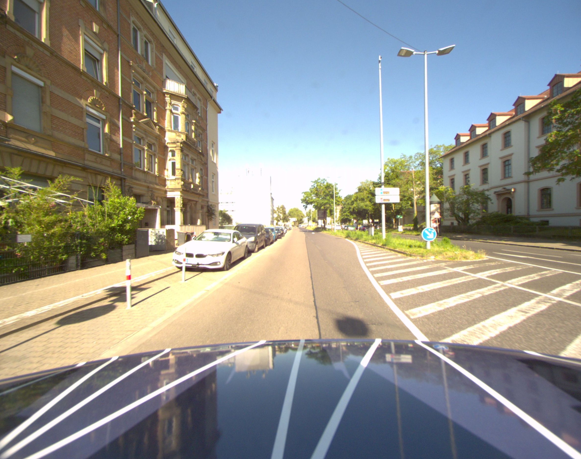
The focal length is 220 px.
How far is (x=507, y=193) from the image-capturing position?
26.1 m

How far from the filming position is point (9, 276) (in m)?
6.14

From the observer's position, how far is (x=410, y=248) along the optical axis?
36.1ft

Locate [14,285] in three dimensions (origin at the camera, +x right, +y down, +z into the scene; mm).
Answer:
(-7143, 1446, 6279)

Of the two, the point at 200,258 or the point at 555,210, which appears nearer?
the point at 200,258

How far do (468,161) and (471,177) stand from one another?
9.01 feet

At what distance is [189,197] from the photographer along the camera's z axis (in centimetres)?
1892

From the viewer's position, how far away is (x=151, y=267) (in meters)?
8.97

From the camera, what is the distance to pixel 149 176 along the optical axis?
16.0 metres

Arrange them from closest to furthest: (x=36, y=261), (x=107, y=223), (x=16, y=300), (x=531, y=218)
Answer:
(x=16, y=300), (x=36, y=261), (x=107, y=223), (x=531, y=218)

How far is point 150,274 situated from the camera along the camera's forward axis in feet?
25.9

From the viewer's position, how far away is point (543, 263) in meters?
8.10

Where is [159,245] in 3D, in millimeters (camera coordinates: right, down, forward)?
(-7013, 845, 12566)

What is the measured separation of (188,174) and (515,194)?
35719 mm

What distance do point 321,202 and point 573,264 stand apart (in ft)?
107

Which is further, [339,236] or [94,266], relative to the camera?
[339,236]

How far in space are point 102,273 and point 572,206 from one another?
117ft

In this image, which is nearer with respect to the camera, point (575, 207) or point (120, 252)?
point (120, 252)

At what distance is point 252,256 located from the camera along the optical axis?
12692mm

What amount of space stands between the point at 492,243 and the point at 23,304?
25358 millimetres

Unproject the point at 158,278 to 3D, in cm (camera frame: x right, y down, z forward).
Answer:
(-414, 154, 735)

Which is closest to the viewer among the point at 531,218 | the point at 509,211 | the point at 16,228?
the point at 16,228

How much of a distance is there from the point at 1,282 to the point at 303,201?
43.8 metres
